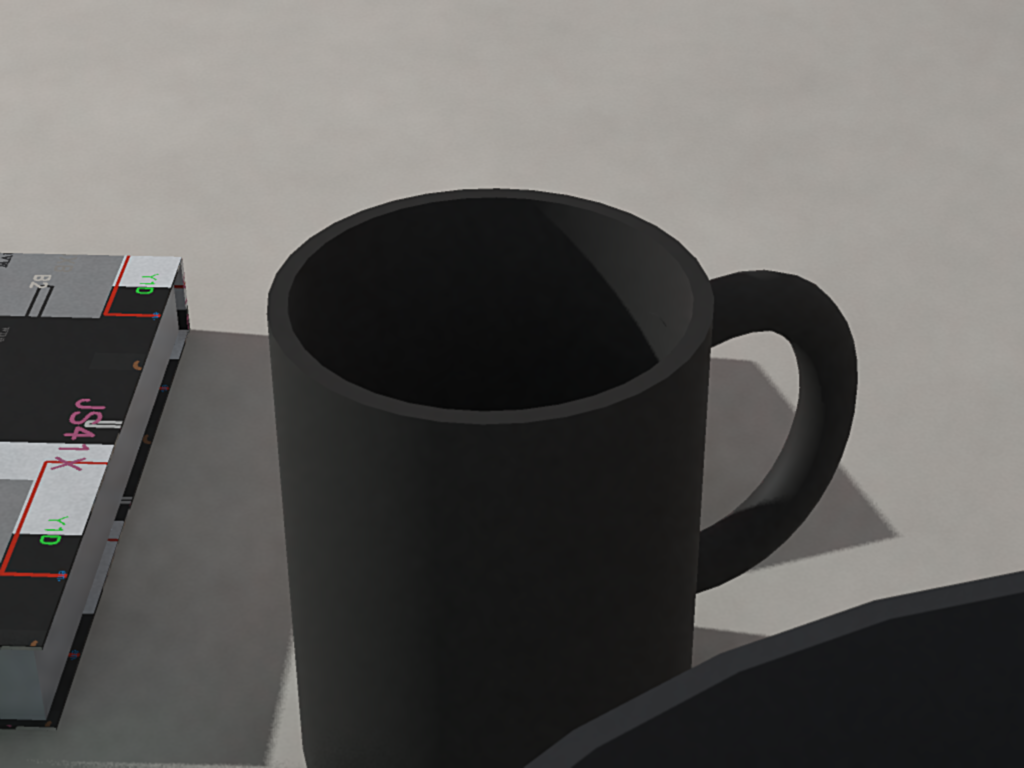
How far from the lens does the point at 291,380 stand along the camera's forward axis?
289 millimetres

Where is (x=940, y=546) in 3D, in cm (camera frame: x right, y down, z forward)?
(8.1, 3.1, 39.0)

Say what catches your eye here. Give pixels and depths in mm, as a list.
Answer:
- mug [515,517]: 283 mm

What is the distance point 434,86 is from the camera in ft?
1.821

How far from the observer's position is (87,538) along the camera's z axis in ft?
1.233

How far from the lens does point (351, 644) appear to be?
12.05 inches

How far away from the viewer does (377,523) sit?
0.948ft

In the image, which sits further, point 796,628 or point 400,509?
point 400,509

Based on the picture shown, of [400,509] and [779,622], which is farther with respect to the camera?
[779,622]

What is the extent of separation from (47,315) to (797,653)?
263 mm

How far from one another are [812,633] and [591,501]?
92 millimetres

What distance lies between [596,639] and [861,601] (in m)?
0.092

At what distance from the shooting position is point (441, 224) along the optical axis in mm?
327

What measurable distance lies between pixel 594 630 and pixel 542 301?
0.061 metres

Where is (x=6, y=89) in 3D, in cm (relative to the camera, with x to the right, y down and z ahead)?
(-13.6, -7.9, 55.4)

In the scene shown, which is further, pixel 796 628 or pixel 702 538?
pixel 702 538

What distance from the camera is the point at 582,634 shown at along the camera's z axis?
0.299 metres

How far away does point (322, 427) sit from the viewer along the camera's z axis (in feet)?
0.941
